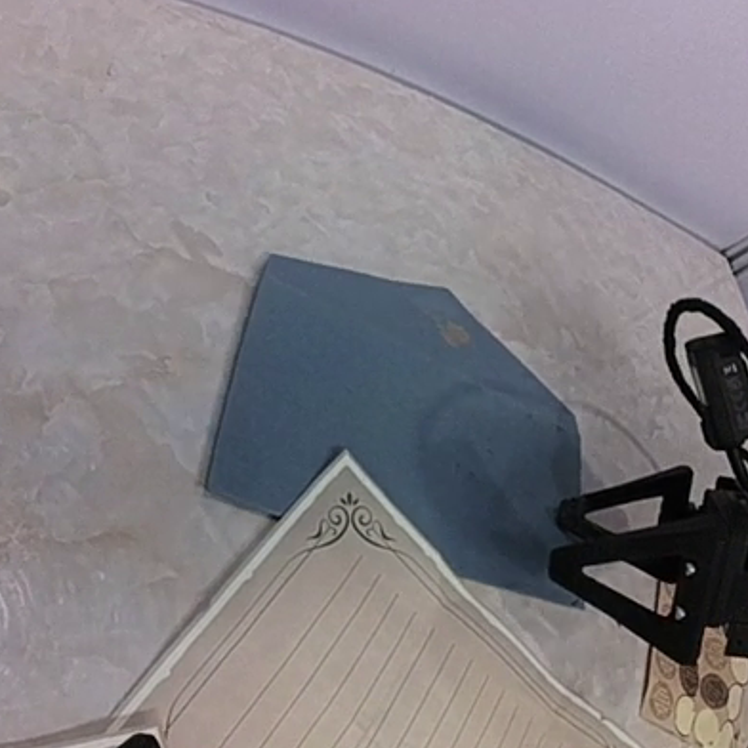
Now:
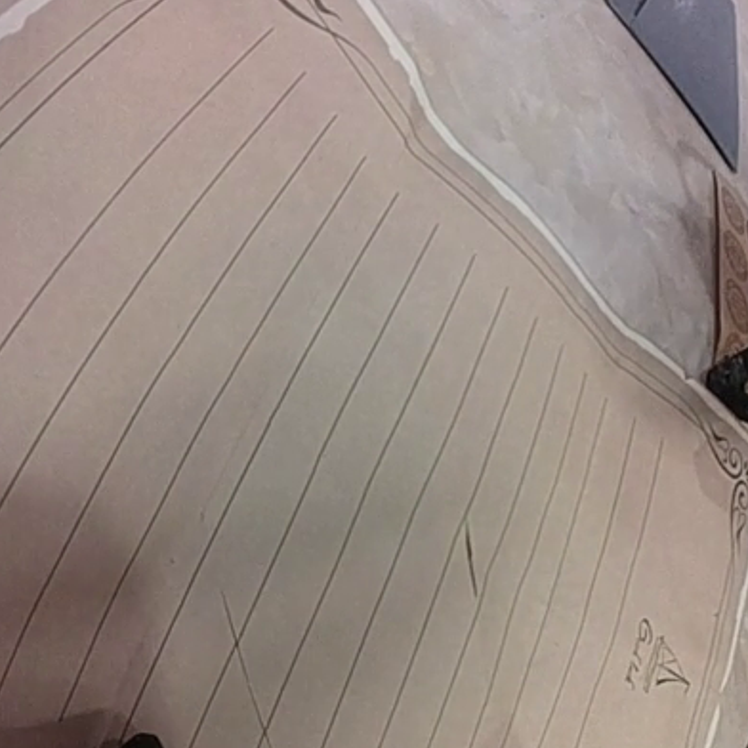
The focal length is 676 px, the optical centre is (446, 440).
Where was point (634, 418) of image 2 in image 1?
[560, 743]
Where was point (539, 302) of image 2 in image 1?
[507, 683]
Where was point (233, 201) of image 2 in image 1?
[361, 643]
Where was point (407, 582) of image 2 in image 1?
out of view
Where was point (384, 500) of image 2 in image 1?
out of view
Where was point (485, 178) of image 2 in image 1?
[486, 614]
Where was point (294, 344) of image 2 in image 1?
[383, 711]
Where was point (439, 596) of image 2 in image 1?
out of view
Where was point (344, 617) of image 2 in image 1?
out of view
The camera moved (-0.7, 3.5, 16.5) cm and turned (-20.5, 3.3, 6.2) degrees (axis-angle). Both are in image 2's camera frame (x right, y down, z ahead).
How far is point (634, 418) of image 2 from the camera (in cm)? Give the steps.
In image 1: (560, 743)
Lens distortion: too large to triangulate
Estimated depth ≈ 19.9 cm
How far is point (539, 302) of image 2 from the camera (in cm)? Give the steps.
In image 1: (507, 683)
Lens distortion: too large to triangulate
Estimated depth ≈ 17.6 cm
